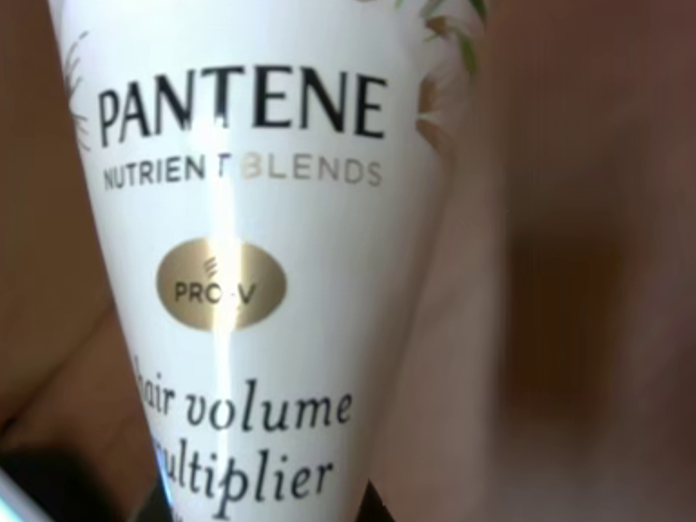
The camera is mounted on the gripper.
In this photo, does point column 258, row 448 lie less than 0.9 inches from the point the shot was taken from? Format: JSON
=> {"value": false}
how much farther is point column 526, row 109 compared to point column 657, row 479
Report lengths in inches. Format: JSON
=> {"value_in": 1.8}
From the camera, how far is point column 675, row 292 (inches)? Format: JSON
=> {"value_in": 11.6}
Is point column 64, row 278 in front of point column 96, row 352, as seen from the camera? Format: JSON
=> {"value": true}
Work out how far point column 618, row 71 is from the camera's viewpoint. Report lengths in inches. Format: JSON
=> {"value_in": 12.5}
